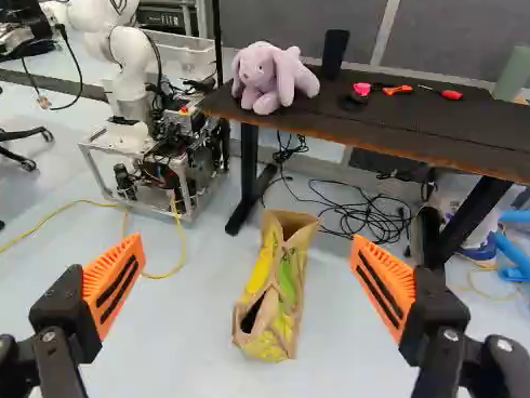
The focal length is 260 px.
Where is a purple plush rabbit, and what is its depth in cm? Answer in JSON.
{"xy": [270, 77], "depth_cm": 75.2}
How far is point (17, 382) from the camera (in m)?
0.103
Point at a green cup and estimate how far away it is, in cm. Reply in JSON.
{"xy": [518, 73], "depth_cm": 84.9}
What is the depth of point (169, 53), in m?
1.036
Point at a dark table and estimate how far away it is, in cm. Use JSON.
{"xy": [433, 129], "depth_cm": 73.9}
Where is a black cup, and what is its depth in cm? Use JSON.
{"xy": [334, 52], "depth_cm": 98.5}
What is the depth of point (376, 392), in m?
0.778
